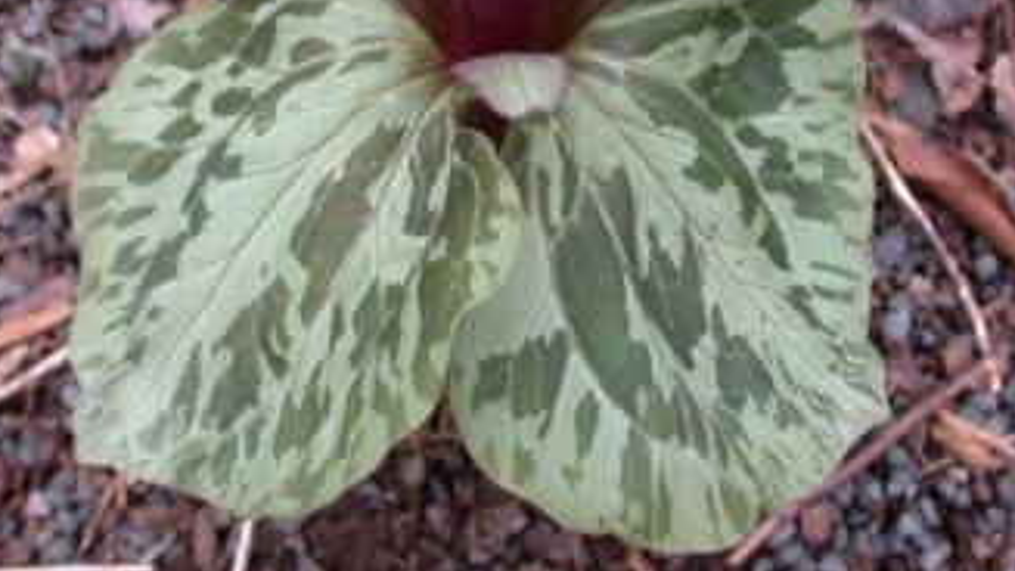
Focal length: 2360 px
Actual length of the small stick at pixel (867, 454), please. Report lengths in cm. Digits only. 5.9
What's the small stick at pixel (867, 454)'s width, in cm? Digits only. 0.3
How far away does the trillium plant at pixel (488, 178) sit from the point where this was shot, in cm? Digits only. 34.2
